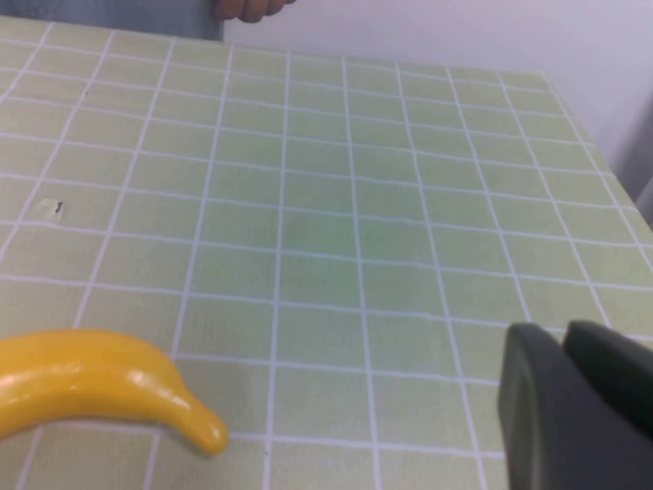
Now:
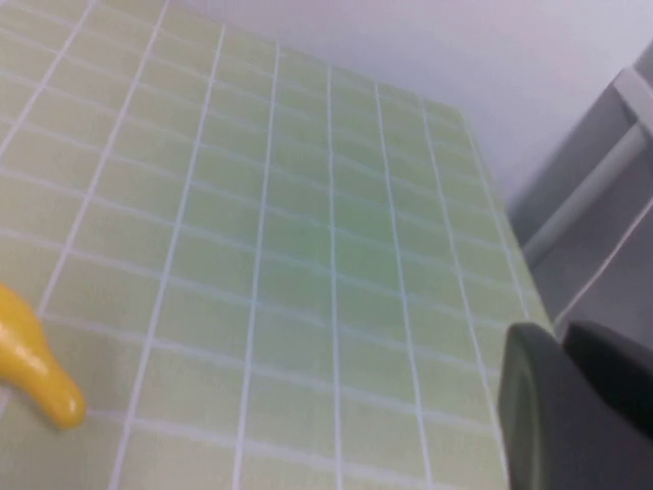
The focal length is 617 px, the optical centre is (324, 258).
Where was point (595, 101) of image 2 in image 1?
out of view
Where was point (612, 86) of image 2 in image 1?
out of view
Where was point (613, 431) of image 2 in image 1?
on the gripper
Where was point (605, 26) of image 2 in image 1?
out of view
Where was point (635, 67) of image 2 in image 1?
out of view
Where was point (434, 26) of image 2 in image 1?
out of view
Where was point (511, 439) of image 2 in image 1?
on the gripper
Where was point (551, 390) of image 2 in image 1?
on the gripper
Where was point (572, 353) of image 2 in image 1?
on the gripper
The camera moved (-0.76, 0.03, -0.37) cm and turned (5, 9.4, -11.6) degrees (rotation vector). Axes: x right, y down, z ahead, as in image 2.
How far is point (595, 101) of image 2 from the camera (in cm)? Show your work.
In image 1: out of view, so can't triangulate
Estimated depth: about 78.0 cm
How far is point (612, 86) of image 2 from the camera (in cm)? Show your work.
In image 1: out of view, so can't triangulate
Estimated depth: about 76.7 cm
